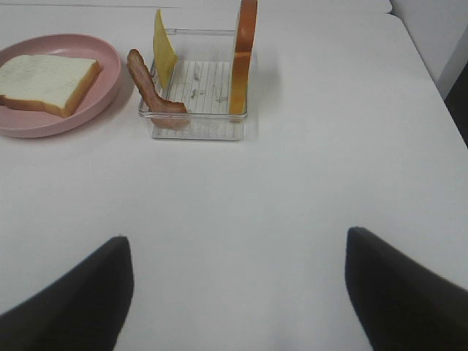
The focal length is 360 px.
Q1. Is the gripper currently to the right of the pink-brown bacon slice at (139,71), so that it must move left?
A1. Yes

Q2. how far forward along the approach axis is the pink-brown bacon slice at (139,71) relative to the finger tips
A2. Looks like 13.8 in.

